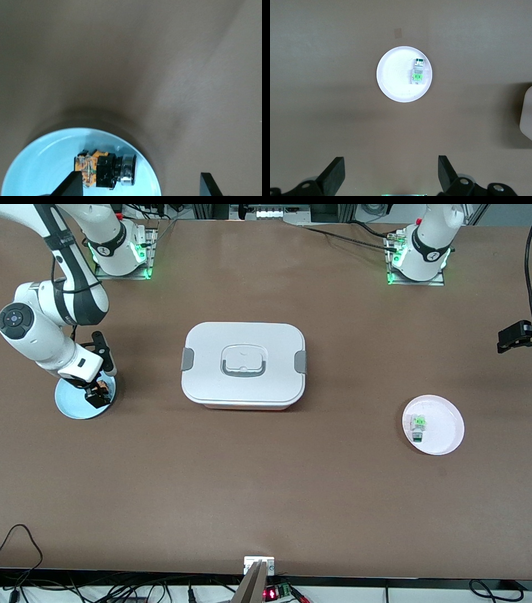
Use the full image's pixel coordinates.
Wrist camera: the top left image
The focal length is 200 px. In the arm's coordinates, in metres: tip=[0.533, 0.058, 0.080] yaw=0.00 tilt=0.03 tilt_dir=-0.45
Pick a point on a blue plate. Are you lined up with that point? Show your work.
Blue plate: at (36, 186)
Spot straight below the gripper: (145, 144)
Gap right in the picture ≈ -0.136 m
Gap up in the picture ≈ -0.049 m
Picture right, in the arm's axes = (cos(yaw), sin(yaw)) = (cos(0.00), sin(0.00)) = (1.000, 0.000)
Picture up, in the arm's axes = (-sin(yaw), cos(yaw)) = (0.000, 1.000)
Move = gap right × picture right + gap up × picture up = -0.136 × (1.000, 0.000) + (-0.049) × (0.000, 1.000) = (-0.136, -0.049) m
Target = tip + move = (0.533, 0.058) + (-0.136, -0.049) = (0.397, 0.009) m
Distance to move = √((-0.136)² + (-0.049)²) = 0.145 m
Lined up (within 0.02 m)? 0.145 ≥ 0.02, so no
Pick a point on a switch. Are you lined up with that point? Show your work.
Switch: at (103, 170)
Spot straight below the gripper: (145, 144)
Gap right in the picture ≈ -0.045 m
Gap up in the picture ≈ -0.017 m
Picture right, in the arm's axes = (cos(yaw), sin(yaw)) = (cos(0.00), sin(0.00)) = (1.000, 0.000)
Picture up, in the arm's axes = (-sin(yaw), cos(yaw)) = (0.000, 1.000)
Move = gap right × picture right + gap up × picture up = -0.045 × (1.000, 0.000) + (-0.017) × (0.000, 1.000) = (-0.045, -0.017) m
Target = tip + move = (0.533, 0.058) + (-0.045, -0.017) = (0.488, 0.041) m
Distance to move = √((-0.045)² + (-0.017)²) = 0.048 m
Lined up (within 0.02 m)? 0.048 ≥ 0.02, so no
